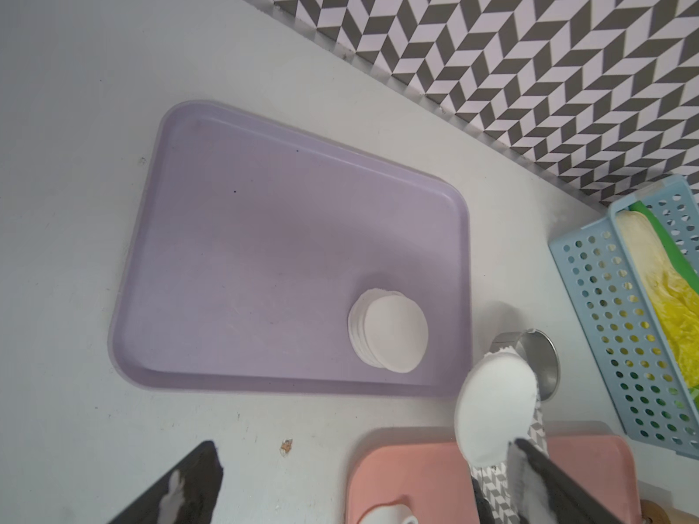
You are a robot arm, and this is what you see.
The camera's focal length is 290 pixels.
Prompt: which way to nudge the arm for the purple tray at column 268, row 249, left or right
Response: left

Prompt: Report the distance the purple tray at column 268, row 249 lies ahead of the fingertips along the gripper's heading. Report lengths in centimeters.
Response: about 19.8 centimeters

